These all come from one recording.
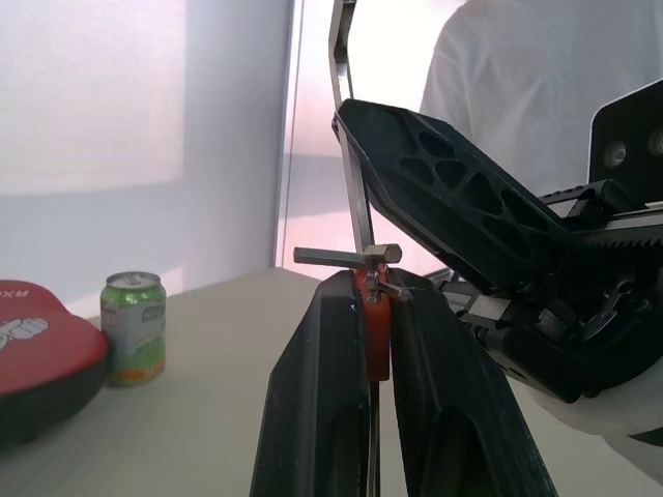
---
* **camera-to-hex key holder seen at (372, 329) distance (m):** 0.083
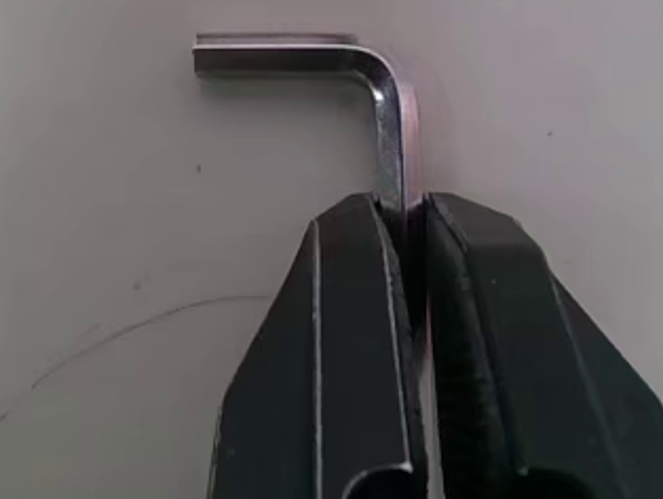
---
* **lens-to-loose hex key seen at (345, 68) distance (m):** 0.104
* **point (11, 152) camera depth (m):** 0.101
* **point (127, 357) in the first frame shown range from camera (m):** 0.439
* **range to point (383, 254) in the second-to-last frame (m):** 0.089
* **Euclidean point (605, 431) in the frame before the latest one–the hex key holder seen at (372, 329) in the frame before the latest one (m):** 0.072
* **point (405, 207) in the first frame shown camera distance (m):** 0.096
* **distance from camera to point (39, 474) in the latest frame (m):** 0.097
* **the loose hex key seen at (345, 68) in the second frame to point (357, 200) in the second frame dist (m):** 0.023
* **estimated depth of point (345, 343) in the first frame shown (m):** 0.068
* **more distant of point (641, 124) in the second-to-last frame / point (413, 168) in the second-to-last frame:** point (641, 124) in the second-to-last frame
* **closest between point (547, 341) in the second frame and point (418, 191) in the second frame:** point (547, 341) in the second frame
